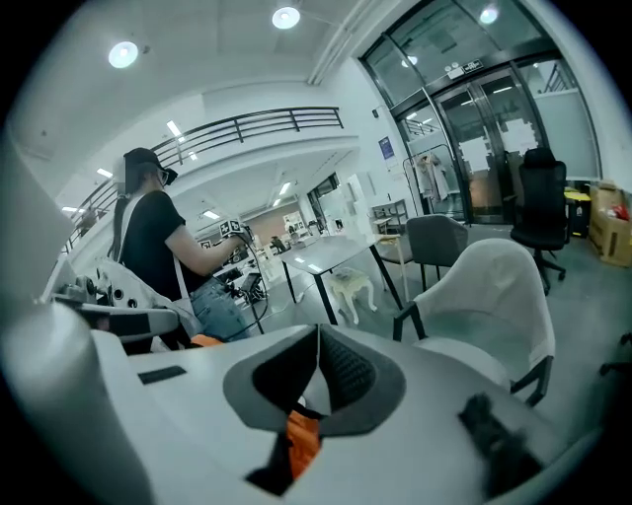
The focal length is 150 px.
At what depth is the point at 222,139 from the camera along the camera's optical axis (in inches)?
88.28

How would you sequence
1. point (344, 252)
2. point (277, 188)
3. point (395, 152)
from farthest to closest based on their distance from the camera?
point (277, 188) → point (395, 152) → point (344, 252)

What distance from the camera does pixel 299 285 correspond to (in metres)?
2.57

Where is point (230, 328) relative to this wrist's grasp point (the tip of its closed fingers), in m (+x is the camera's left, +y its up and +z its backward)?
(0.312, -0.218, -0.345)

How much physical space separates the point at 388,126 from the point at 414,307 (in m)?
3.58

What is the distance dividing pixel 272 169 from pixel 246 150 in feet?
4.06

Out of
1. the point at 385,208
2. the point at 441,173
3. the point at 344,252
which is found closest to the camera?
the point at 344,252

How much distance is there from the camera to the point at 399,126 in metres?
2.43

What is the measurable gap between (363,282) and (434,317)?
744 mm

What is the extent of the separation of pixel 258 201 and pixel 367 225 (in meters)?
3.15

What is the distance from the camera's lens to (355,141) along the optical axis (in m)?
3.21

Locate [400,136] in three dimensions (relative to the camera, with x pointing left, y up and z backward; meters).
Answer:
(-1.718, 2.497, -2.474)

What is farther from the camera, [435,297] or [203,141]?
[203,141]

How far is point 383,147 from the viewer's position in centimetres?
274.3

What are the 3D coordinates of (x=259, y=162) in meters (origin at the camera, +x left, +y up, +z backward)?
(1.145, 1.715, -2.439)

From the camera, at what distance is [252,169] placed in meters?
2.56

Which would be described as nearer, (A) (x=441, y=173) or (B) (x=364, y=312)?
(B) (x=364, y=312)

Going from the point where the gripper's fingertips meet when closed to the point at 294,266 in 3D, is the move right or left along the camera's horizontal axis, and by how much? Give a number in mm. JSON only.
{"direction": "left", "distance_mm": 185}

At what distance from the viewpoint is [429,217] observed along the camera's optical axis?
78.2 cm

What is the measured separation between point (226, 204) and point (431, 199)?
5.14m

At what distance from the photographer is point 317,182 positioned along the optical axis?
4.75 m

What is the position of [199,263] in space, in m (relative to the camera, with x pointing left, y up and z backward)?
(0.410, -0.037, -0.428)

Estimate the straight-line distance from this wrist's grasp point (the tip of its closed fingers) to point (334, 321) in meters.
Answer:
0.91

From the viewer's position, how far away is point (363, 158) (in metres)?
3.36

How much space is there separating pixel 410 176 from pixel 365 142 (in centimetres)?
140.1

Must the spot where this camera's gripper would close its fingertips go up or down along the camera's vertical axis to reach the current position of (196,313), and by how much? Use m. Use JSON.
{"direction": "down", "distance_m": 0.145}

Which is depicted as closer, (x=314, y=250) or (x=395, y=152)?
(x=314, y=250)
